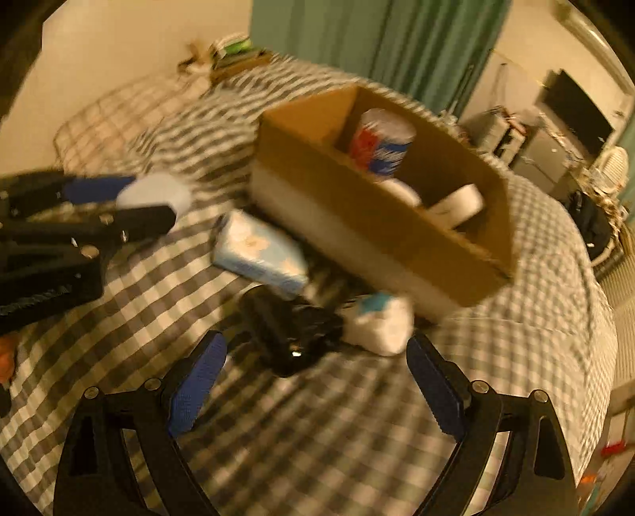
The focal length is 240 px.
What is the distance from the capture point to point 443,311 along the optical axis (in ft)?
0.586

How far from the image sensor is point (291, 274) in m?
0.186

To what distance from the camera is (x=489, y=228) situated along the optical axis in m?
0.201

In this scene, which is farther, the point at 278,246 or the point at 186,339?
the point at 278,246

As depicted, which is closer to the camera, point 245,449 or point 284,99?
point 245,449

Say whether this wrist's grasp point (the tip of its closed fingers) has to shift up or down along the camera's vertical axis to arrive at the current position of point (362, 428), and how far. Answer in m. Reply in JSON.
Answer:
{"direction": "down", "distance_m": 0.058}

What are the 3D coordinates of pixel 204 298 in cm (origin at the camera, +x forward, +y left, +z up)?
(15.8, 7.9, -2.2)

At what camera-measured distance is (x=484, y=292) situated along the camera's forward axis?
5.63 inches

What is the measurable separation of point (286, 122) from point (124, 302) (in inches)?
7.11

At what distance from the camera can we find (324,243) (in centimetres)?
19.6

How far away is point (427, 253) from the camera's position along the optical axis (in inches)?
5.85

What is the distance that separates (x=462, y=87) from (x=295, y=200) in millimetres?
2291

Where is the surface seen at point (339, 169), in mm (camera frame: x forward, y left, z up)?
(142, -13, 60)

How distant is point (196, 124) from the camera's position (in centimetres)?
22.1

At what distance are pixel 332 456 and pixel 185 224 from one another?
7.30 inches

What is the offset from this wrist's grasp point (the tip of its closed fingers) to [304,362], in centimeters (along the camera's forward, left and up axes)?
(0.3, 0.9, -1.8)

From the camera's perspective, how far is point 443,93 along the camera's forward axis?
1531 millimetres

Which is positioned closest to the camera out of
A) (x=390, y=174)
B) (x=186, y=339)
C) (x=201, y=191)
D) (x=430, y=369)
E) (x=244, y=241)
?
(x=430, y=369)

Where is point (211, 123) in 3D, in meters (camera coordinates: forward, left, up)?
(0.229, 0.123, 0.166)

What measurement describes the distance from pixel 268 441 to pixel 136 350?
9.8 cm

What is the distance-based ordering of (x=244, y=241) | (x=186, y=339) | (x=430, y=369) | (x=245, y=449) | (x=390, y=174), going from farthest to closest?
(x=390, y=174)
(x=244, y=241)
(x=186, y=339)
(x=245, y=449)
(x=430, y=369)

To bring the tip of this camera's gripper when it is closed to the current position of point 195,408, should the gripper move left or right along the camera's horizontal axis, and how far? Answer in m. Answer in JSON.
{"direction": "left", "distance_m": 0.046}

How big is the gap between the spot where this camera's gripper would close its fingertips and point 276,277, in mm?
68

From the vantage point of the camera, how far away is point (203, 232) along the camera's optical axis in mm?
177

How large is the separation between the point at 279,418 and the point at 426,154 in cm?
31.2

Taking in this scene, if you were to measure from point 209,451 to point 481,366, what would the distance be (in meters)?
0.191

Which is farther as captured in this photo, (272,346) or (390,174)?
(390,174)
